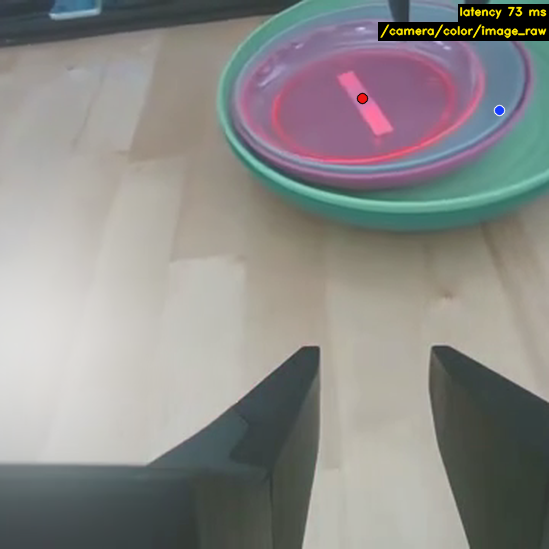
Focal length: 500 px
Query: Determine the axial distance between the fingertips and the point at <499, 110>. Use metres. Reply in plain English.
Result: About 0.207 m, forward only.
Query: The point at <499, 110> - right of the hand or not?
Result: Yep.
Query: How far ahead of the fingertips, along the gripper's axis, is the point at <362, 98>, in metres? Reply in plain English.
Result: I'd say 0.249 m.
